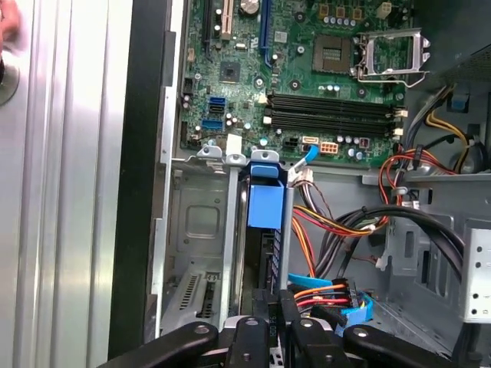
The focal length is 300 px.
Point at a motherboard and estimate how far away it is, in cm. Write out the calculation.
Location: (270, 72)
Edges: (184, 69), (402, 84)
Size in the image = √((402 - 184)² + (84 - 69)²) = 219 px
Actual size ≈ 24.6 cm
Depth = focal length × actual size / size in the image = 300 × 24.6 / 219 = 33.7 cm
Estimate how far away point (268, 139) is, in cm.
33.7
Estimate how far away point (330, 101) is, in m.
0.34
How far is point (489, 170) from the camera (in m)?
0.35
